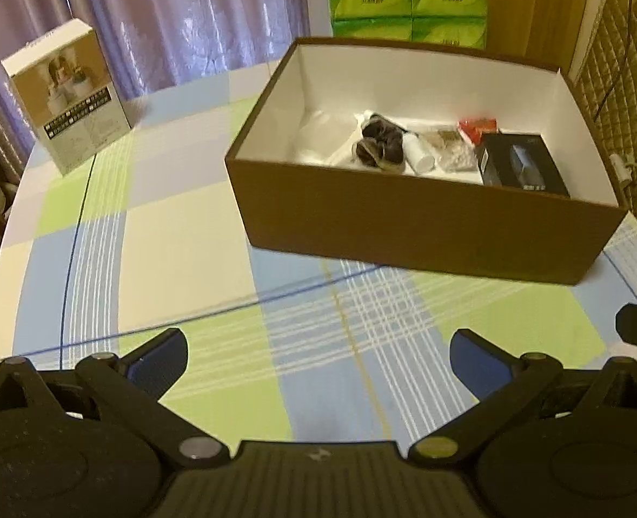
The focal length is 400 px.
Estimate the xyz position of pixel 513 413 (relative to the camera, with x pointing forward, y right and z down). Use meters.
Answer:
(0.071, 0.039, 0.032)

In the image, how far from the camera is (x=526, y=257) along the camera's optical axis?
334 mm

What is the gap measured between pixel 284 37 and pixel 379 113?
105.4 centimetres

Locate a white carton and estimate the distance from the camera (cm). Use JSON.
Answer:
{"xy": [65, 97], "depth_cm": 44.2}

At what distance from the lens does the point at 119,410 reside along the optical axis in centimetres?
7.1

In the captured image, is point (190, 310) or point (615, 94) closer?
point (190, 310)

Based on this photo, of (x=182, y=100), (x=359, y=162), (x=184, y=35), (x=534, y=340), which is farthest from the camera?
(x=184, y=35)

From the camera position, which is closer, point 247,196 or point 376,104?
point 247,196

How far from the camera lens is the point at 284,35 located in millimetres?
1337

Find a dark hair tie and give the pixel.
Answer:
(379, 143)

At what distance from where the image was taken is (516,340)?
331mm

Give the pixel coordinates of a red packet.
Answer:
(479, 126)

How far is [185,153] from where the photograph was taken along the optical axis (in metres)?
0.515

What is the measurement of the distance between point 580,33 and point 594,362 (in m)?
0.929

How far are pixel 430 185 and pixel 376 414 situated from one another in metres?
0.185

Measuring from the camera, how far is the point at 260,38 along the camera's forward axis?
1327 millimetres

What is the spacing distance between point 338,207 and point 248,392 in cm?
17.4

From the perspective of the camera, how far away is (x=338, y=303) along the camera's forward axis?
372 mm

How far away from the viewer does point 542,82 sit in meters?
0.417

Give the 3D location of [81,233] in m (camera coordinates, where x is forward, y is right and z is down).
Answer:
(0.443, -0.296, -0.028)

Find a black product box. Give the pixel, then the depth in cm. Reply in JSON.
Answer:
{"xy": [519, 164], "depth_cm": 39.1}

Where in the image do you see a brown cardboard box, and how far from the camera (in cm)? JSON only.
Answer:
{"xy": [409, 227], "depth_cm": 33.5}
